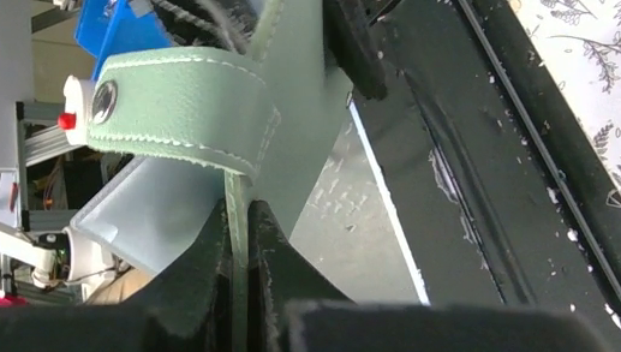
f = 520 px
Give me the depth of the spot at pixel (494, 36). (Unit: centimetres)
About 37.4 centimetres from the camera.
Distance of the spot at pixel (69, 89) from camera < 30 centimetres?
No
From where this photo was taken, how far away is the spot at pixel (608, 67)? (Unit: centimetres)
Approximately 32.0 centimetres.
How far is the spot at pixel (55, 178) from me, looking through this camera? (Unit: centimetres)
270.1 centimetres, roughly.
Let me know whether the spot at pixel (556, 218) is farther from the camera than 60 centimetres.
No
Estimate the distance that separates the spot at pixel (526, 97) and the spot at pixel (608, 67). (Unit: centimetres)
It's about 5.0 centimetres.
